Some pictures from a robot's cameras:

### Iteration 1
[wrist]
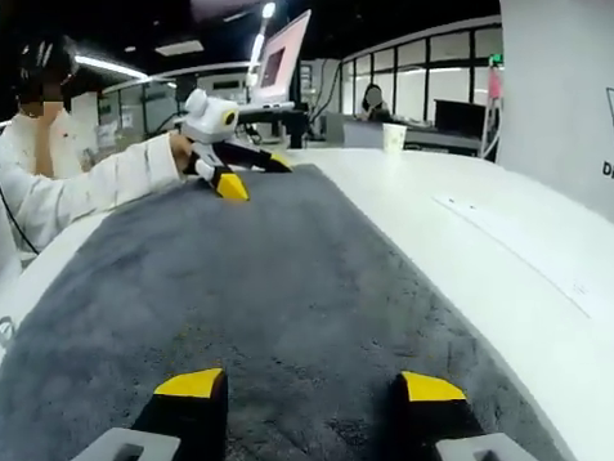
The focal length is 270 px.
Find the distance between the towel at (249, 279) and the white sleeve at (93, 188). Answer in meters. 0.35 metres.

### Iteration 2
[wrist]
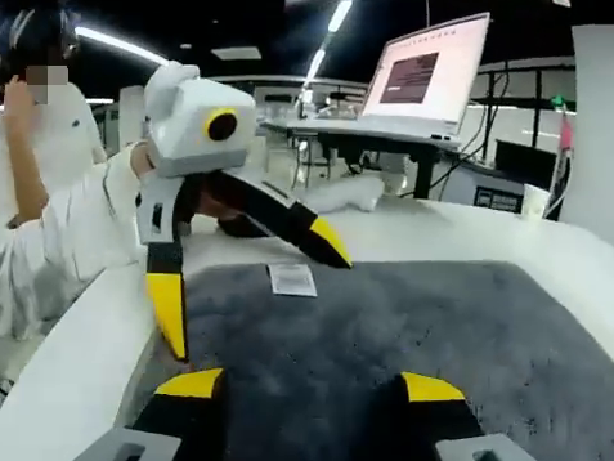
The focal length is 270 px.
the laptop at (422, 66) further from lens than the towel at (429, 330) Yep.
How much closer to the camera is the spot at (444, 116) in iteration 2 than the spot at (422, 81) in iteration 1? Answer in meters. 3.52 metres.
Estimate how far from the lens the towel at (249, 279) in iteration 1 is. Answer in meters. 0.19 metres.
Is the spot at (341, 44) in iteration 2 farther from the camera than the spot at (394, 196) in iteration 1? Yep.
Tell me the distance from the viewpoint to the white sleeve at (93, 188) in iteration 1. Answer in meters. 0.34 metres.
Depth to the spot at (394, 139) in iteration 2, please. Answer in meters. 0.35 metres.
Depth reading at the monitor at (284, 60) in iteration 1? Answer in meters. 0.58 metres.
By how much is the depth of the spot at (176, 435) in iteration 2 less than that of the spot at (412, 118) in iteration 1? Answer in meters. 4.30 metres.
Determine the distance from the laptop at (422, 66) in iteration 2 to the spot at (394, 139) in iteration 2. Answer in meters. 0.23 metres.
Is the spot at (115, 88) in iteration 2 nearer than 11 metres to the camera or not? Yep.
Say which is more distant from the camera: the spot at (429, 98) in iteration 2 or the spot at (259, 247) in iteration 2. The spot at (429, 98) in iteration 2.
